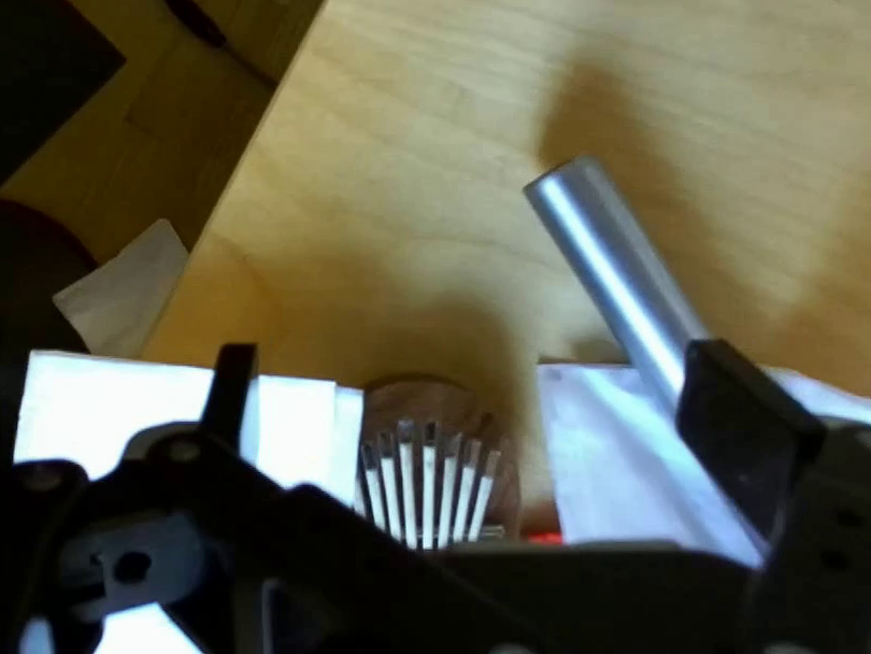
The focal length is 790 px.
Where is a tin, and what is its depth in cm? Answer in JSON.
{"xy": [433, 460], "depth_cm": 19.4}
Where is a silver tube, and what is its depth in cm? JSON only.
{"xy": [614, 267], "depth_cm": 20.3}
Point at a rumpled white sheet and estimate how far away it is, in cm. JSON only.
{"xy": [590, 460], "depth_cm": 20.7}
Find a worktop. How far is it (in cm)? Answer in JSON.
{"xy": [708, 20], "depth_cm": 22.8}
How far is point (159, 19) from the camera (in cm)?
100.2
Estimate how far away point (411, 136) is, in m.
0.224
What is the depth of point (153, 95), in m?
0.994
